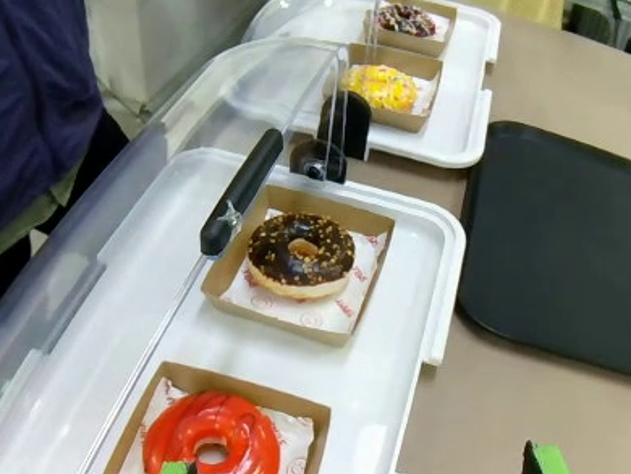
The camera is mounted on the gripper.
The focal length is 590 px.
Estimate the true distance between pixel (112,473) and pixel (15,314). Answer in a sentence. Going straight from pixel (112,473) to pixel (15,314) covers 15.3 centimeters.
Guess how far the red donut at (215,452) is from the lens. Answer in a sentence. From the look of it, the red donut at (215,452) is 37.6 centimeters from the camera.
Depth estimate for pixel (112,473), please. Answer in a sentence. Seen from the camera, pixel (112,473) lies at a depth of 36.4 centimeters.
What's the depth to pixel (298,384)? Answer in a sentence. Pixel (298,384) has a depth from the camera of 44.3 centimeters.
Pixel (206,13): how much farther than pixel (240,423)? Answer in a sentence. The front-to-back separation from pixel (240,423) back to pixel (206,13) is 122.4 centimeters.
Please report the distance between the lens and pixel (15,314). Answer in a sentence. The z-distance from the camera to pixel (15,314) is 42.1 centimeters.
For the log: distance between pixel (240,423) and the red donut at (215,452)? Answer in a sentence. The distance separating pixel (240,423) and the red donut at (215,452) is roughly 2.7 centimeters.
